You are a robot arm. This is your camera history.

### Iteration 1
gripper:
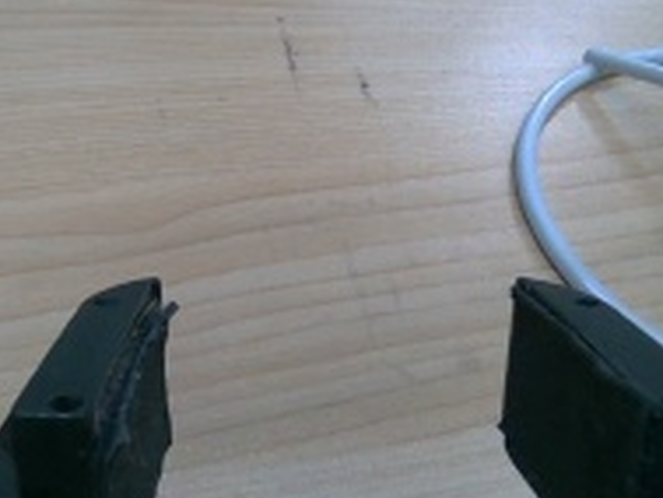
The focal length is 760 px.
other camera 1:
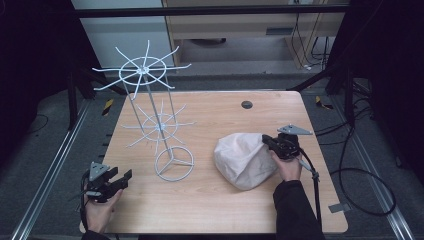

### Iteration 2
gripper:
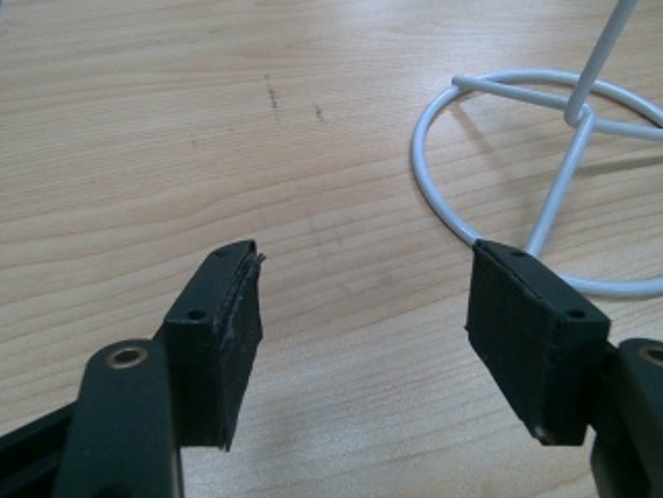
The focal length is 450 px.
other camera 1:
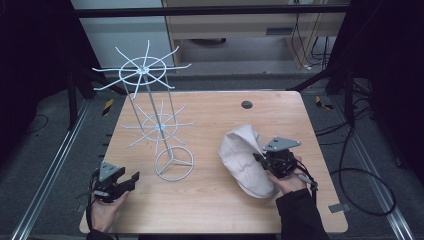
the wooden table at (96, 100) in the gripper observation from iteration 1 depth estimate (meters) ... 0.224
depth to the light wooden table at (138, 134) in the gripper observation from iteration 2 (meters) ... 0.217
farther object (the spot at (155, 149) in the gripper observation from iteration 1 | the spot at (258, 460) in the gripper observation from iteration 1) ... spot at (155, 149) in the gripper observation from iteration 1
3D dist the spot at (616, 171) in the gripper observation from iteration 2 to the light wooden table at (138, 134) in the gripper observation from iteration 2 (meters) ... 0.225
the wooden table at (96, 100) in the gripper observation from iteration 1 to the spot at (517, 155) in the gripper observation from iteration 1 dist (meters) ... 0.124
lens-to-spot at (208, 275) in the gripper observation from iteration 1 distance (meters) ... 0.187
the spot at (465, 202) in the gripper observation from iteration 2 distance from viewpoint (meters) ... 0.195
